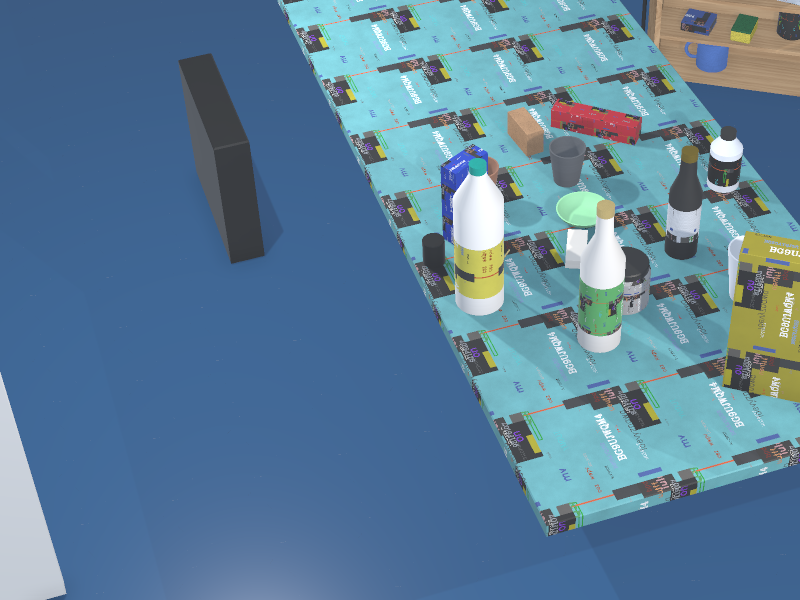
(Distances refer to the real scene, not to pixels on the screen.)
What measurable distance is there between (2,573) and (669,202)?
5.182 feet

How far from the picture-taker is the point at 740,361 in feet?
8.806

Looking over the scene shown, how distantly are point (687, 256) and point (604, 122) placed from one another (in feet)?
1.289

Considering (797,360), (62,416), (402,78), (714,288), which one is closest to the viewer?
(797,360)

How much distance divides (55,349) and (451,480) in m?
1.085

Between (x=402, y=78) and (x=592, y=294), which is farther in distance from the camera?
(x=402, y=78)

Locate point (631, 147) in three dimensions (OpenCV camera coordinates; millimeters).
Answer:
(463, -305, 3230)

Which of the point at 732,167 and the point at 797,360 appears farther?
the point at 732,167

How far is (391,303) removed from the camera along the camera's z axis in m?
4.102

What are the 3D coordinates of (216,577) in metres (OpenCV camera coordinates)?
(-0.397, 0.600, 3.490)

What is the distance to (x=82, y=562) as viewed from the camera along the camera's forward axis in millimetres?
3537

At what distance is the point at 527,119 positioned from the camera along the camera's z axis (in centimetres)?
322.1

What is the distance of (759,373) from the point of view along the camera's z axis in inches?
105.82

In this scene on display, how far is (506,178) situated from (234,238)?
119.6 cm

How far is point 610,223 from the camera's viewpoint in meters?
2.643

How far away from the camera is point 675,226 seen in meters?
2.930

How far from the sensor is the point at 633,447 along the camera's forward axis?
8.682ft
